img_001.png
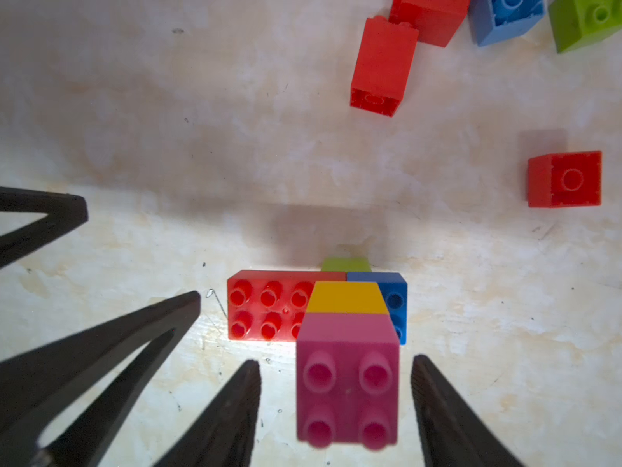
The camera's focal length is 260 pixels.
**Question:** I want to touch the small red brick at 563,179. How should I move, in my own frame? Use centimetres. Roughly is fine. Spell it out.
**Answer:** fourteen centimetres right; four centimetres up; ten centimetres forward

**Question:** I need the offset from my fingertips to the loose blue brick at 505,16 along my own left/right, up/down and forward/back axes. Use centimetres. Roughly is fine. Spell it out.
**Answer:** eleven centimetres right; twelve centimetres up; fourteen centimetres forward

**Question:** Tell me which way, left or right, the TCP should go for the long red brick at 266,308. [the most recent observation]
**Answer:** left

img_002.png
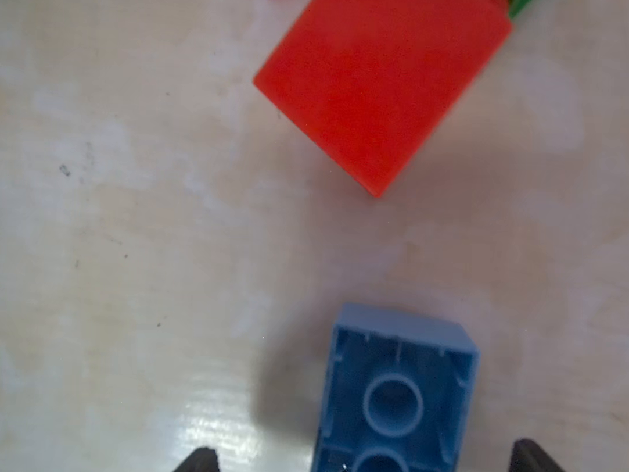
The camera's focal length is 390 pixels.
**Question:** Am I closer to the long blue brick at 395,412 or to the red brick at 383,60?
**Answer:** the long blue brick

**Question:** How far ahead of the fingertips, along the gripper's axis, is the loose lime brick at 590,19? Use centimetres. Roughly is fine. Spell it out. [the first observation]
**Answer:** thirteen centimetres

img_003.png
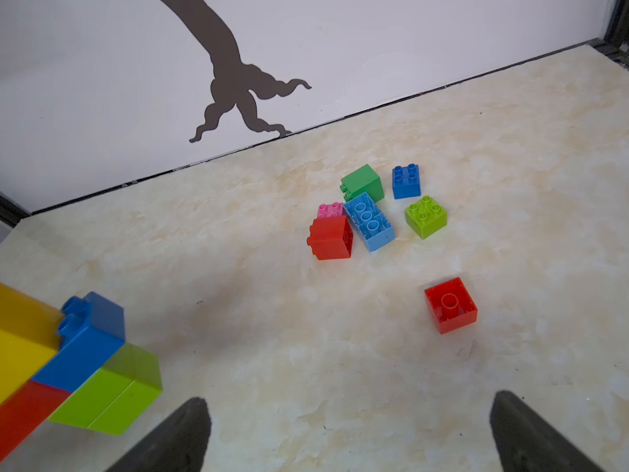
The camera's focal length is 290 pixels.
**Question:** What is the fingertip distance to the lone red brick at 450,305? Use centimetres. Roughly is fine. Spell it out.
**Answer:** seventeen centimetres

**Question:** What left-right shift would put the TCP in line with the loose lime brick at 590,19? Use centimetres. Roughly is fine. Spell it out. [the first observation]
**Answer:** fifteen centimetres right

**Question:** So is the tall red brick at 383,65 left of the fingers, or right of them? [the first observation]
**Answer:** right

